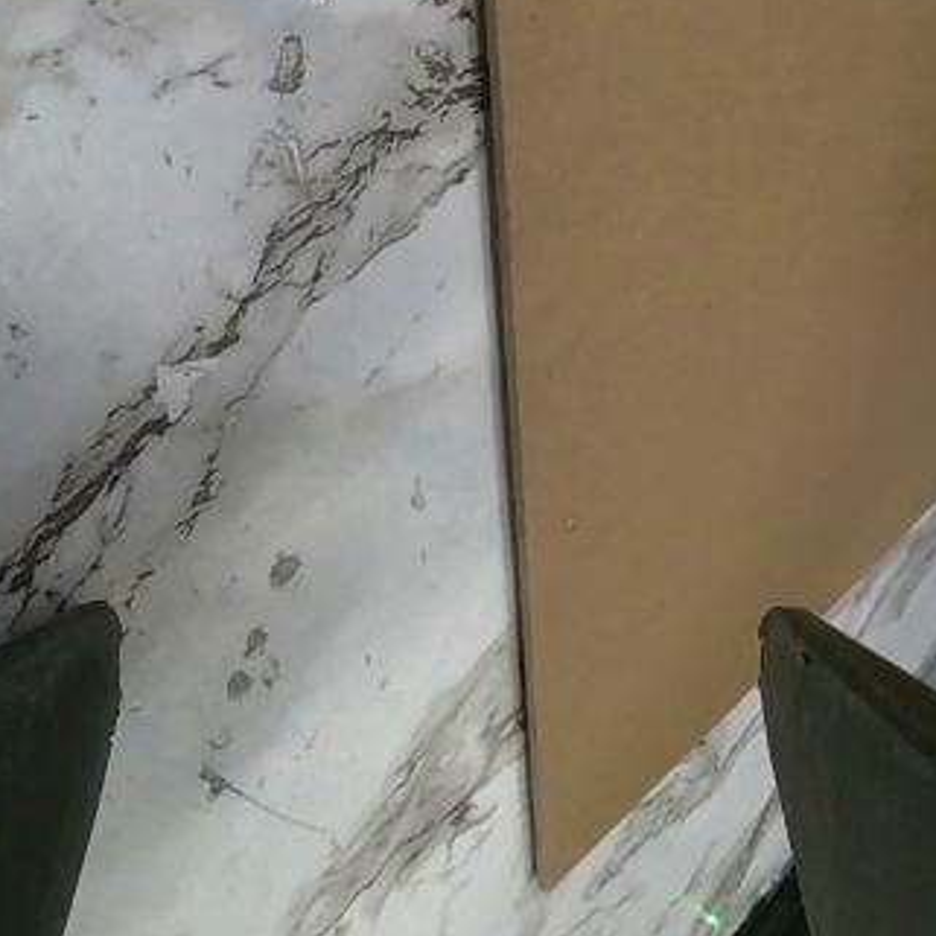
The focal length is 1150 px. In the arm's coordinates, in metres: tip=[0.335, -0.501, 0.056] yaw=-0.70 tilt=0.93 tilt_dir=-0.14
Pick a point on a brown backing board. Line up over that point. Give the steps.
Brown backing board: pixel (800, 56)
Going straight down, the gripper lands at: (262, 546)
Error right in the picture ≈ 0.142 m
Error up in the picture ≈ 0.061 m
Picture right, in the arm's axes = (cos(yaw), sin(yaw)) = (cos(-0.70), sin(-0.70)) = (0.765, -0.644)
Picture up, in the arm's axes = (-sin(yaw), cos(yaw)) = (0.644, 0.765)
Move = error right × picture right + error up × picture up = 0.142 × (0.765, -0.644) + 0.061 × (0.644, 0.765) = (0.148, -0.045) m
New position = tip + move = (0.335, -0.501) + (0.148, -0.045) = (0.483, -0.546) m
Distance to move = √(0.148² + (-0.045)²) = 0.155 m
Lined up before moving (within 0.02 m)? 0.155 ≥ 0.02, so no
